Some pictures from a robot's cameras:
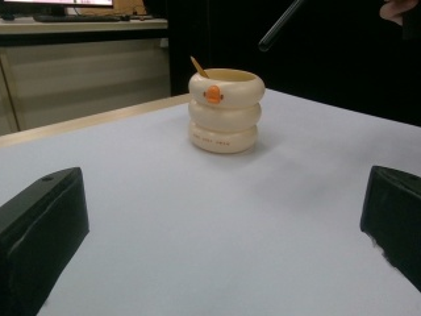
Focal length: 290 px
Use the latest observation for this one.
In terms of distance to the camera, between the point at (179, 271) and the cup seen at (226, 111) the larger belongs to the cup seen at (226, 111).
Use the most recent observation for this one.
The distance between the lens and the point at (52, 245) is 0.068 m.
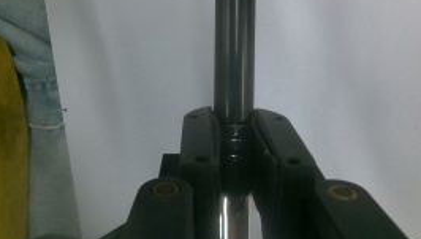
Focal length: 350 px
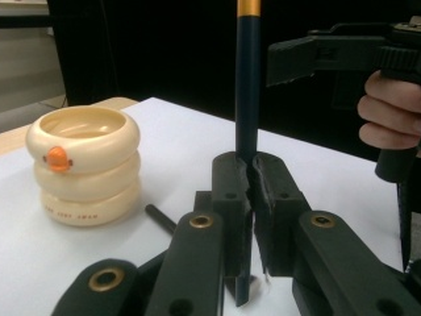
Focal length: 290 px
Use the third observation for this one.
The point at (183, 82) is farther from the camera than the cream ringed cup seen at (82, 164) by 0.961 m.
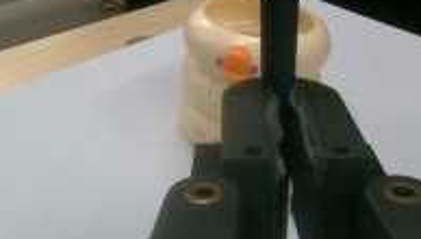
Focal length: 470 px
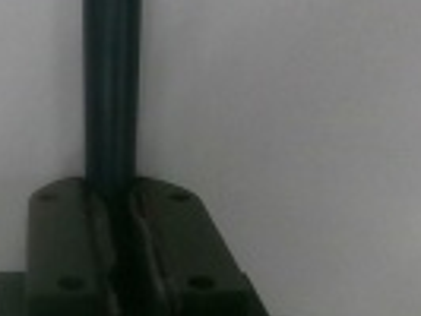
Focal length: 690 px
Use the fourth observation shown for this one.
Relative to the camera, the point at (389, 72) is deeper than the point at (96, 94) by 0.078 m.
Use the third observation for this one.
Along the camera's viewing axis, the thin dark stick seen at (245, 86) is 0.083 m out.
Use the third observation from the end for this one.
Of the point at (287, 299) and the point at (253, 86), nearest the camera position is the point at (253, 86).
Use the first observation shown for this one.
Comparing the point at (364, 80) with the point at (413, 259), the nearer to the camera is the point at (413, 259).
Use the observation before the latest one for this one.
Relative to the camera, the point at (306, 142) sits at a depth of 0.078 m.
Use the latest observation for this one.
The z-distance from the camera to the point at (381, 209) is 0.117 m.
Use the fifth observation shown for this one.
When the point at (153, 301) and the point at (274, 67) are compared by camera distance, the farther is the point at (274, 67).
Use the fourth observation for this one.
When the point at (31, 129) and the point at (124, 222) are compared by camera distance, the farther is the point at (31, 129).
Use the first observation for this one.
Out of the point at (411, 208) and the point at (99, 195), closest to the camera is the point at (411, 208).
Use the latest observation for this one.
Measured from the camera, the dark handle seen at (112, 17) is 0.090 m away.
